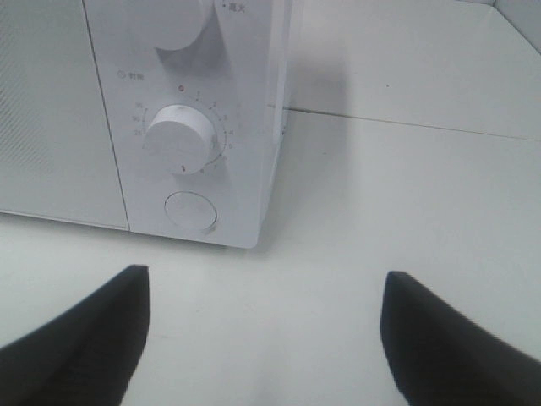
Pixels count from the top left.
In the depth comparison of the spot at pixel x=379, y=68 and the spot at pixel x=155, y=193, the closer one is the spot at pixel x=155, y=193.
Of the spot at pixel x=5, y=137 and the spot at pixel x=468, y=18, the one with the larger depth is the spot at pixel x=468, y=18.
The spot at pixel x=257, y=194 appears at a camera distance of 270 mm.
From where the picture was taken, the spot at pixel x=248, y=145 is about 246 mm away.
Seen from the camera, the spot at pixel x=156, y=73 lies at a depth of 226 mm.
The 3D distance between the spot at pixel x=5, y=137 and the spot at pixel x=257, y=194 comes to 162 mm.
